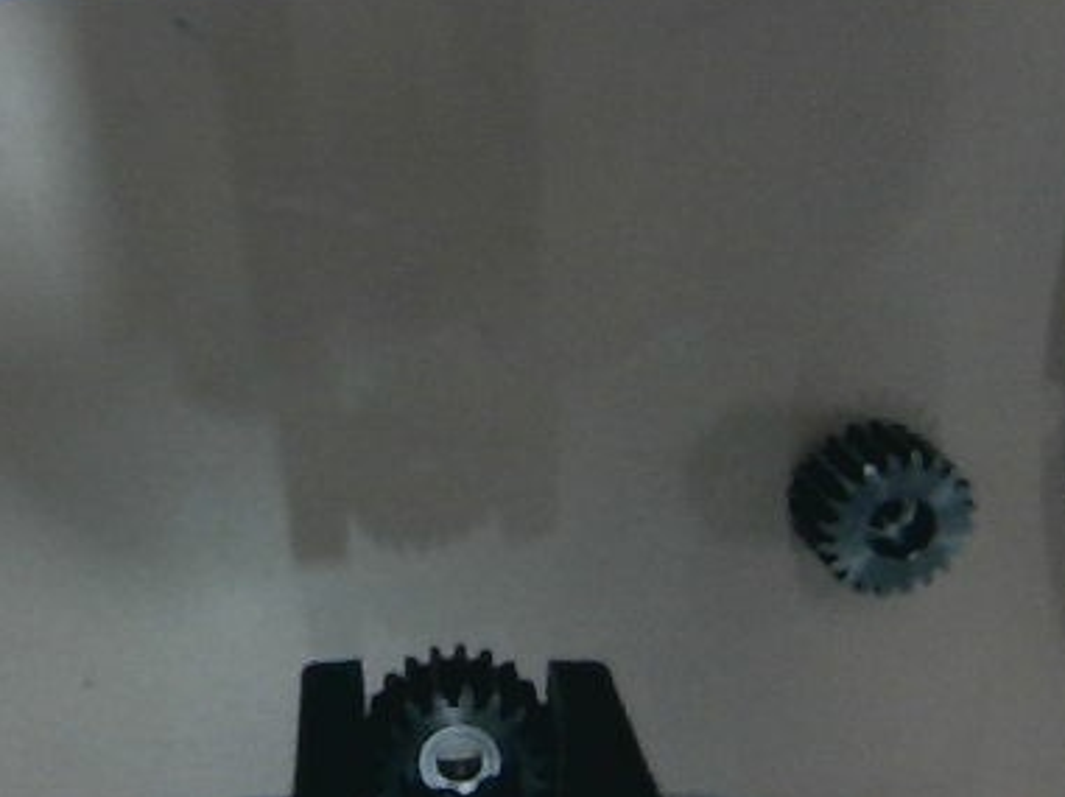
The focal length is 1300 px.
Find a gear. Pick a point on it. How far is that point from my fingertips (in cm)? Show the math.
Where the fingertips would meet: at (454, 744), depth ≈ 16.0 cm
Gear: at (884, 510), depth ≈ 17.8 cm
Forward = object depth - fingertip depth = 17.8 - 16.0 = 1.8 cm
Right of the fingertips ≈ 6.0 cm
Down from the fingertips ≈ -2.6 cm
Distance = √(forward² + right² + down²) = √(1.8² + 6.0² + (-2.6)²) = 6.8 cm
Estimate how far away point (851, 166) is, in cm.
16.8
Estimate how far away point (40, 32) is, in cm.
15.2
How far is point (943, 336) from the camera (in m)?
0.177
